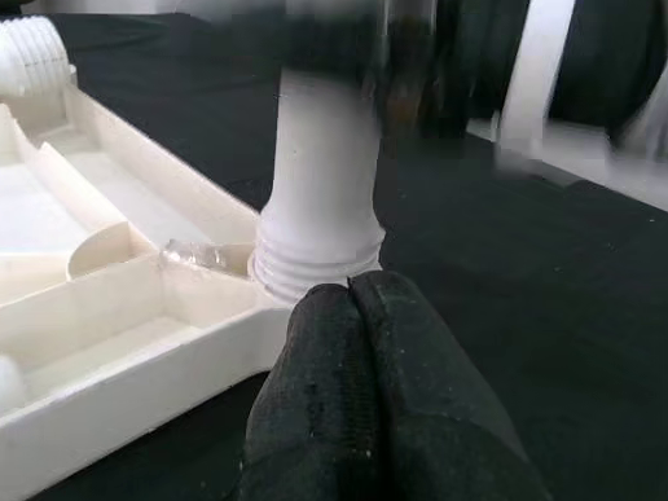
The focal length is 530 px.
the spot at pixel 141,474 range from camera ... 15 cm.
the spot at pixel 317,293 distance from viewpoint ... 8 cm.
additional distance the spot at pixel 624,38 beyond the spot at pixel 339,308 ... 4 cm.
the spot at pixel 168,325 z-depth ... 20 cm.
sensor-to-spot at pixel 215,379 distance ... 17 cm.
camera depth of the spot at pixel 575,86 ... 13 cm.
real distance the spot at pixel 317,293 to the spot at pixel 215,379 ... 10 cm.
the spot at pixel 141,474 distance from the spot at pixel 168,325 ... 6 cm.
